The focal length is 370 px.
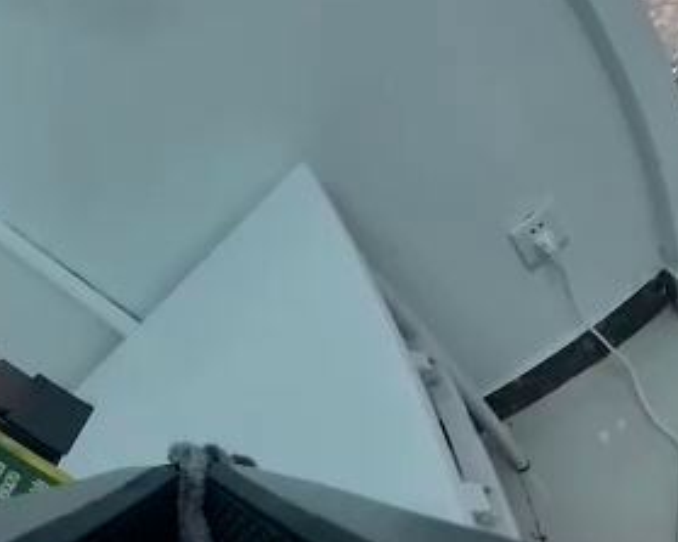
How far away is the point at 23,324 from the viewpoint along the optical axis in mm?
557

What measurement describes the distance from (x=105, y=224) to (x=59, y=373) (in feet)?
1.403

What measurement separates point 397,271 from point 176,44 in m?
0.450

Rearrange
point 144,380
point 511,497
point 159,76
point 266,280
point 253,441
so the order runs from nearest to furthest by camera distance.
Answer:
1. point 253,441
2. point 266,280
3. point 144,380
4. point 159,76
5. point 511,497

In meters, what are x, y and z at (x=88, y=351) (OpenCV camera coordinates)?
(-0.496, 0.166, 0.611)

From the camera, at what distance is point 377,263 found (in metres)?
0.588

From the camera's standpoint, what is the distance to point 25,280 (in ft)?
1.667

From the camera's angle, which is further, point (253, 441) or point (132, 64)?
point (132, 64)

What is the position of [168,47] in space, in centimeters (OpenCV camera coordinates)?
(-19.2, -28.7, 38.6)

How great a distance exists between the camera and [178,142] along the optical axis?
0.450 metres

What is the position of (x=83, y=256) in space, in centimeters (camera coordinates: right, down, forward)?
(-42.0, -2.9, 51.1)

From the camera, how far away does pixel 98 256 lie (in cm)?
51.7

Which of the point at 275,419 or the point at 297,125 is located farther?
the point at 297,125

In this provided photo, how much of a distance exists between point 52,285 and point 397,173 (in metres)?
0.612

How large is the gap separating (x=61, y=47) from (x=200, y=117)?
220 mm

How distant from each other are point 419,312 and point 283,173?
0.326 m

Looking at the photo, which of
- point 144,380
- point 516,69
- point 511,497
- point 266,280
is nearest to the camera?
point 266,280

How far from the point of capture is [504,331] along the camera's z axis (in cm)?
69.8

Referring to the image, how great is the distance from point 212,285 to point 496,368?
0.599m

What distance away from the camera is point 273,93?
1.444ft

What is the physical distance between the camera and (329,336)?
0.206m

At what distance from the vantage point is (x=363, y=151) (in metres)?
0.496

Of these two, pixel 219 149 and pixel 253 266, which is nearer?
pixel 253 266
